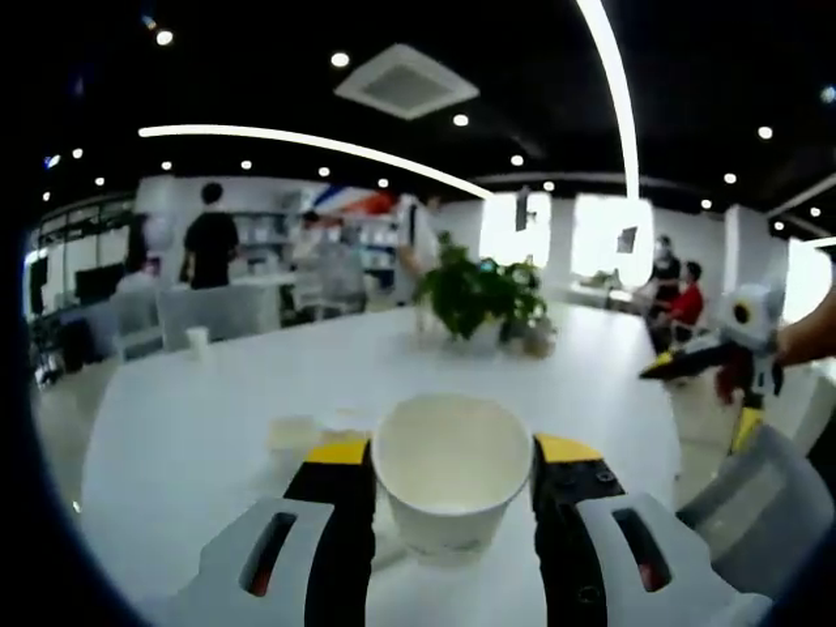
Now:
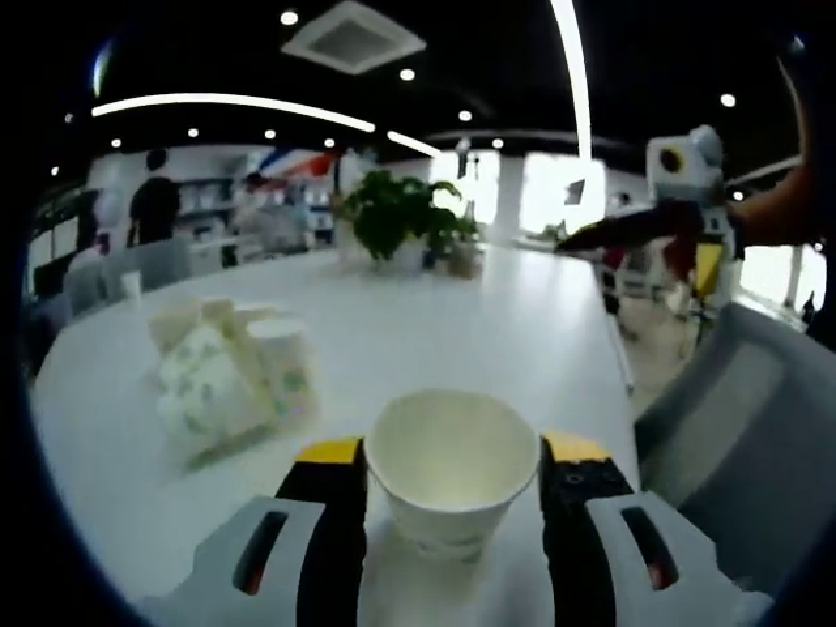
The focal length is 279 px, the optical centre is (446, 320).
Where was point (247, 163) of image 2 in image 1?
[301, 200]
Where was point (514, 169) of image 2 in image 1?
[564, 210]
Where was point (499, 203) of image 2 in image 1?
[551, 247]
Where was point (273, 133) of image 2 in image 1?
[327, 171]
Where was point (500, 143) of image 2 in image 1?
[552, 185]
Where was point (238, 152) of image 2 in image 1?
[292, 187]
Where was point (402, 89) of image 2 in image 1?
[456, 134]
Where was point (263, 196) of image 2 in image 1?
[318, 233]
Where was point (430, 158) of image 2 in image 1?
[482, 200]
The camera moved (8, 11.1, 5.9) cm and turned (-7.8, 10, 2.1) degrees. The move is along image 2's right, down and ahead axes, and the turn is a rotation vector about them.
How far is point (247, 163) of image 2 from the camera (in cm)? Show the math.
Match in image 1: (301, 200)
Lens distortion: too large to triangulate
Depth ≈ 349.7 cm
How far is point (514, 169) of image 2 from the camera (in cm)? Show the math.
Match in image 1: (564, 210)
Lens distortion: too large to triangulate
Depth ≈ 500.5 cm
